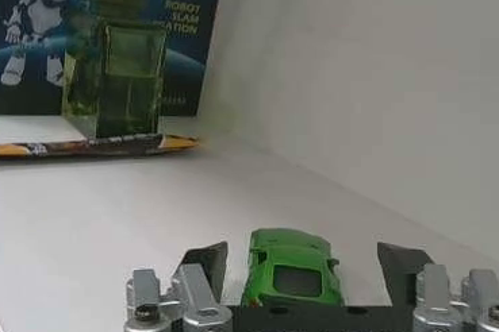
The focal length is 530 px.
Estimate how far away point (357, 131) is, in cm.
36.3
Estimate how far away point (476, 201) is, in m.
0.300
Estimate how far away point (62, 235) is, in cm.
25.2
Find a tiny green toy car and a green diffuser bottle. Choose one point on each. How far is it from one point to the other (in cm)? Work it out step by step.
Tiny green toy car: at (292, 263), depth ≈ 20.8 cm
Green diffuser bottle: at (115, 50), depth ≈ 36.2 cm
Offset across the image ≈ 16.1 cm
Depth offset = 36.2 − 20.8 = 15.4 cm
Total distance = √(offset across the image² + depth offset²) = √(16.1² + 15.4²) = 22.3 cm
